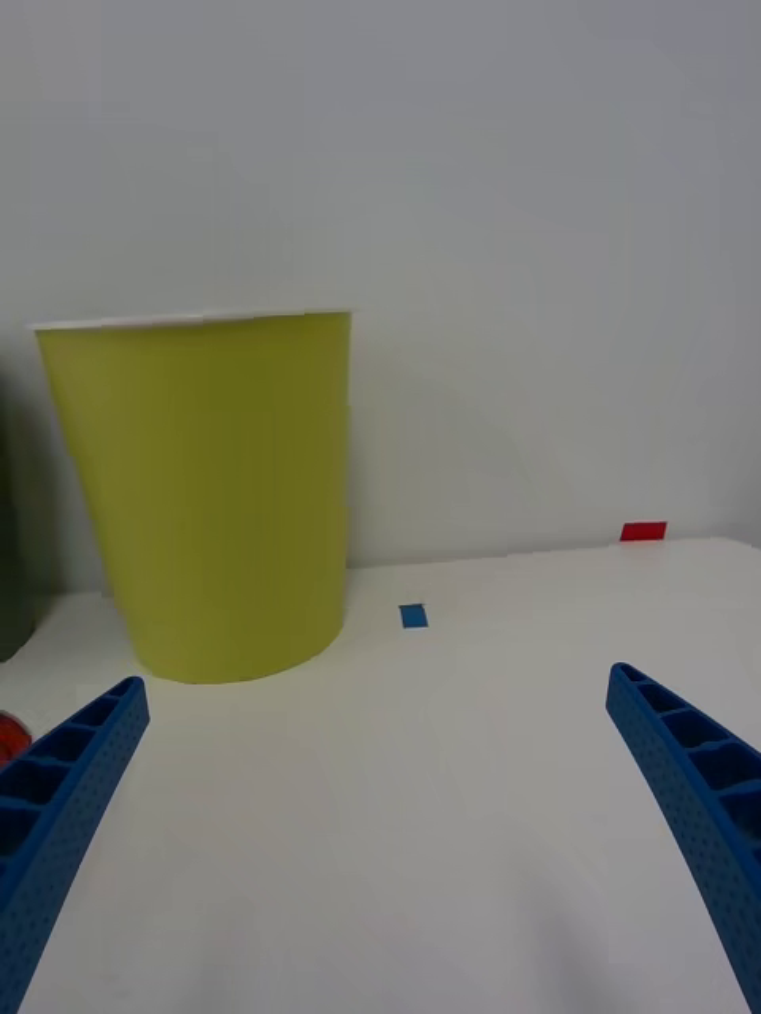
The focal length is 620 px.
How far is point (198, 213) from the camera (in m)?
0.46
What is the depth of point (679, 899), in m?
0.24
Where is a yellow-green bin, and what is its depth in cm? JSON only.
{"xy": [214, 491], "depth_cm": 36.2}
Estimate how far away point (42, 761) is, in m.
0.12
